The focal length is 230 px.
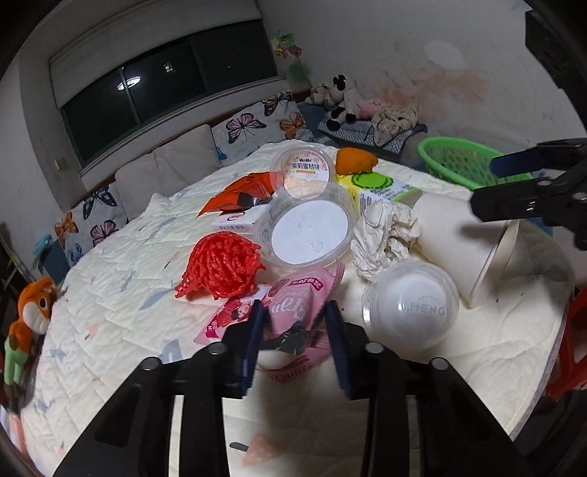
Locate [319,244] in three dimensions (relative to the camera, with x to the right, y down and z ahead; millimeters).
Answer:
(22, -5, 189)

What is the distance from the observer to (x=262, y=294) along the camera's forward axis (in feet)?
0.57

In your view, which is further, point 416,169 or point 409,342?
point 416,169

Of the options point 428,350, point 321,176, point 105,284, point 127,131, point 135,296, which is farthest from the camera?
point 127,131

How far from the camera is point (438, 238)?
14.1cm

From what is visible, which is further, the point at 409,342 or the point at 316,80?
the point at 316,80

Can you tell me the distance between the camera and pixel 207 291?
0.722ft

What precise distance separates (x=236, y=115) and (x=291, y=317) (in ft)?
4.03

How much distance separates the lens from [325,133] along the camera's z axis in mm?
1307

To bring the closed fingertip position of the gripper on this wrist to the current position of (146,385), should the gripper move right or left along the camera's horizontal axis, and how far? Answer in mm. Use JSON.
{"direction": "left", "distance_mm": 47}

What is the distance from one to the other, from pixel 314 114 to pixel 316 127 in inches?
3.77

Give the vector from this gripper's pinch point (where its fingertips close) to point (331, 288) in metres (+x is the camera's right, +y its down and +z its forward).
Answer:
(0.023, -0.012, 0.002)

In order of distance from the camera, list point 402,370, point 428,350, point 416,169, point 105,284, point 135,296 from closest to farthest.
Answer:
point 402,370 → point 428,350 → point 135,296 → point 105,284 → point 416,169

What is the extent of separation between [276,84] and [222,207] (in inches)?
81.76

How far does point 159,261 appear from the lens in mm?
293

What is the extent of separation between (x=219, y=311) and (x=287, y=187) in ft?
0.50

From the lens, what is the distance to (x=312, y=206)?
8.65 inches

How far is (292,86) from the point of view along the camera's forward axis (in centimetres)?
169.2

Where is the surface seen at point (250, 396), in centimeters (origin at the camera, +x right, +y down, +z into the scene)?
(-2.9, 10.1, 13.0)

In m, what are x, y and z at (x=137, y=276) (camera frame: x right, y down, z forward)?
(-0.236, 0.041, 0.282)

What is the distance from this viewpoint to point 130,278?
11.21 inches

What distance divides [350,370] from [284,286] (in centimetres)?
7.3

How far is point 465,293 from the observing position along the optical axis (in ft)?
0.40

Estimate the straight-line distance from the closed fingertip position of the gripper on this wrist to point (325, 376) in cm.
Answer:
5.3

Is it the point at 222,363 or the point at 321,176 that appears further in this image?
the point at 321,176

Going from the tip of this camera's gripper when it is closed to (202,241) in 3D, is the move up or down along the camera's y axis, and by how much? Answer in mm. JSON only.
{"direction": "up", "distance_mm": 42}
